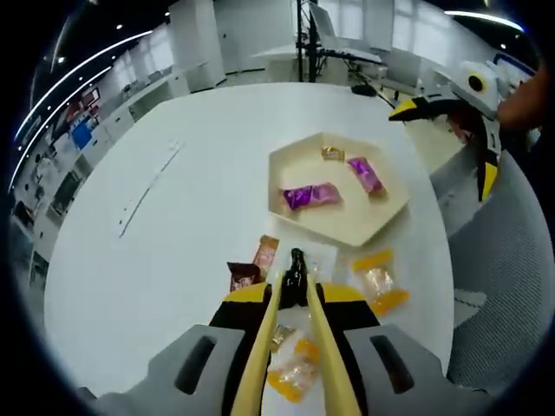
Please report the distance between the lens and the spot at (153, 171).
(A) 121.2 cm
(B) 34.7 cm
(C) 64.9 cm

B

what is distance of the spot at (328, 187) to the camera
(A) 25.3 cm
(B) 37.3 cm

A

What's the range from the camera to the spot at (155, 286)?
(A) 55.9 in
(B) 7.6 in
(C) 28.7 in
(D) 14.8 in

B

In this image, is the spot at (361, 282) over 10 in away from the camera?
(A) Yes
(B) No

B

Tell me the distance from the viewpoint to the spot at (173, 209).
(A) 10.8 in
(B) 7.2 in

A

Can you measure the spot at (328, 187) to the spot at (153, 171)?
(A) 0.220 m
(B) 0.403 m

B

